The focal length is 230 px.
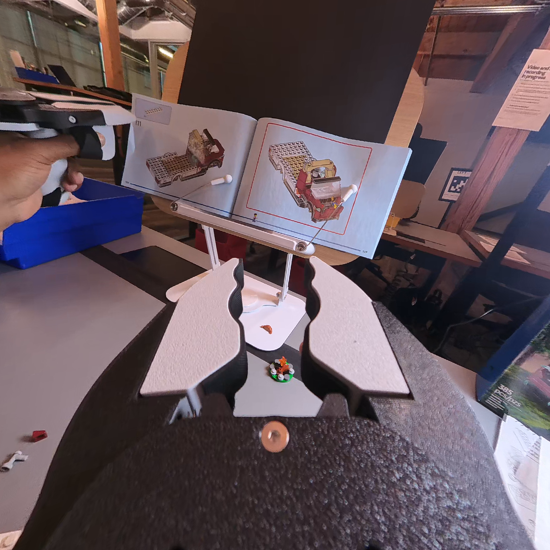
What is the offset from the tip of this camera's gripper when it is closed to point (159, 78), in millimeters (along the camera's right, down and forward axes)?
(-2402, -4095, 4663)

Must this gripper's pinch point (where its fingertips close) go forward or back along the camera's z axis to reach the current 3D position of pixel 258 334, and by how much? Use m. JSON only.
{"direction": "forward", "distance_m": 0.211}

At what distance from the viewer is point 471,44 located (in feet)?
13.176

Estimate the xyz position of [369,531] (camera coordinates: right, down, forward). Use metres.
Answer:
(0.016, 0.042, 0.038)

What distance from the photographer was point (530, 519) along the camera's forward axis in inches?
8.17

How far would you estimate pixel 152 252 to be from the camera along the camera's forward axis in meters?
0.528

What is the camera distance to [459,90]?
4.347m

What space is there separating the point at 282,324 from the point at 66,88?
342.9cm

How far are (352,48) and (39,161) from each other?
1.160 ft

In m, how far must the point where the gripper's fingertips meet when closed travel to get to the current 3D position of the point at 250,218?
0.165

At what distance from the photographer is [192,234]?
8.389 ft

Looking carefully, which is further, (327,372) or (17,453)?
(17,453)

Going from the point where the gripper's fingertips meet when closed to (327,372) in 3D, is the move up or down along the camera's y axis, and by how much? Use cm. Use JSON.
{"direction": "down", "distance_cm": 3.7}

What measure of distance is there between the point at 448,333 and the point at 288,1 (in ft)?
5.344

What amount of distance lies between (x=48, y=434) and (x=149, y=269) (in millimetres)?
308

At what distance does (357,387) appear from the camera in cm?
6.3

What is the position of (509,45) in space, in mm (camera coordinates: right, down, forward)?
(3236, -3165, 3189)

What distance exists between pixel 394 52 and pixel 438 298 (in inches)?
73.91

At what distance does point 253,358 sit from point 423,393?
27.7cm

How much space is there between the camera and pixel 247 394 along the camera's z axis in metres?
0.269

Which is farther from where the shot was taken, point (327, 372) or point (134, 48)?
point (134, 48)

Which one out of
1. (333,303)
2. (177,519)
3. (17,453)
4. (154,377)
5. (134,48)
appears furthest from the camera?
(134,48)

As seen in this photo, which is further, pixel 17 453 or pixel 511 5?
pixel 511 5

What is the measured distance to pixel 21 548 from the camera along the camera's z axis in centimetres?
3.9

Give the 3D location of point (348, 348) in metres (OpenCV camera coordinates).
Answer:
(0.024, 0.024, 0.074)

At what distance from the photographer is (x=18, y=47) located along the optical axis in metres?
4.039

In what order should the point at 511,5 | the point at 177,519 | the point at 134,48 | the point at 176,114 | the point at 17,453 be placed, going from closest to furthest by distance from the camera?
the point at 177,519, the point at 17,453, the point at 176,114, the point at 511,5, the point at 134,48
